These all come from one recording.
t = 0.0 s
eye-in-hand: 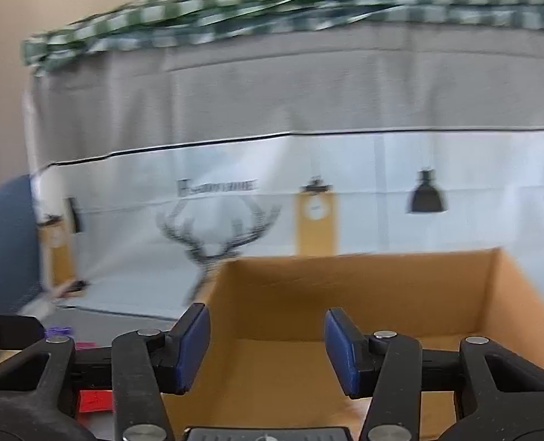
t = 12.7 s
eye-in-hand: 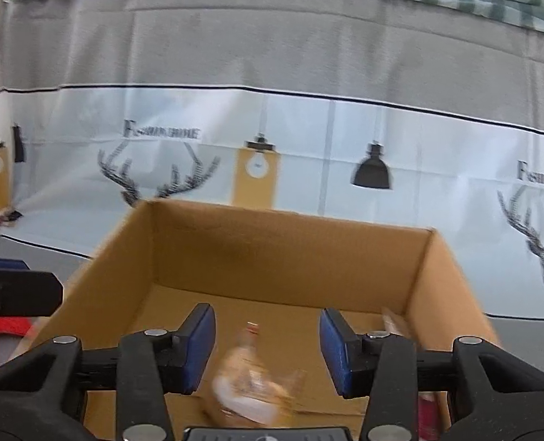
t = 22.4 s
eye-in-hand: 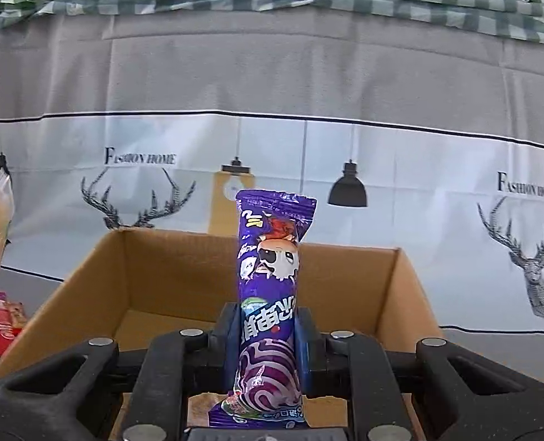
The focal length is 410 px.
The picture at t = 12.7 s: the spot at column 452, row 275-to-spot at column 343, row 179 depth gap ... 279 mm
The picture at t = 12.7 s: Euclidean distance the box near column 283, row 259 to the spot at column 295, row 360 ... 98 mm
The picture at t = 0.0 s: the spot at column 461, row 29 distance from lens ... 565 mm
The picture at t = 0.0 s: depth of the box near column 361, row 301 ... 405 mm
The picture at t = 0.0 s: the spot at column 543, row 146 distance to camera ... 552 mm
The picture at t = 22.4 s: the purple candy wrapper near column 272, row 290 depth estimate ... 141 mm
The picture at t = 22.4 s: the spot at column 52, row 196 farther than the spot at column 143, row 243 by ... 225 mm
